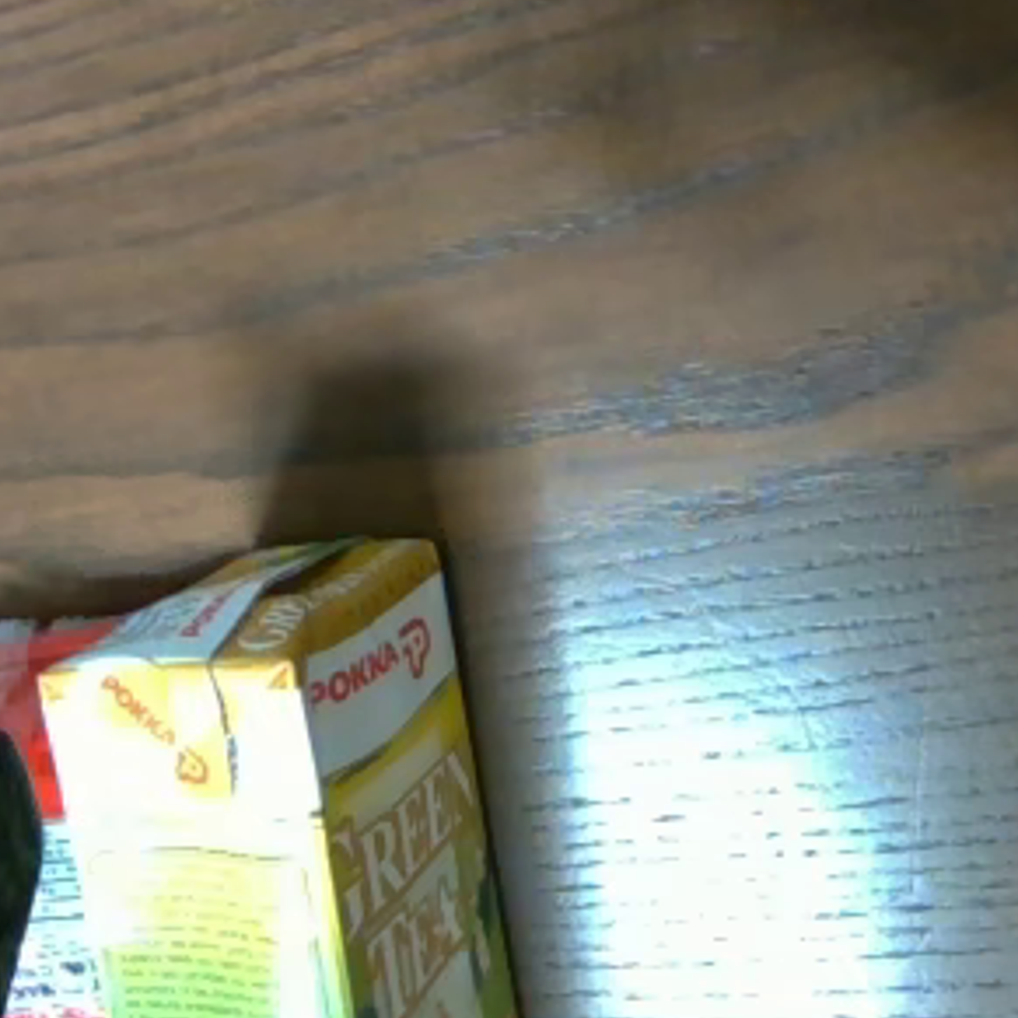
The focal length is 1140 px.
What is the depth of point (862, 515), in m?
0.17
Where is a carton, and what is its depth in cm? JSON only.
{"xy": [257, 725], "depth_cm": 14.2}
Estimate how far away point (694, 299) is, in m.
0.17
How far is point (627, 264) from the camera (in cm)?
17.6
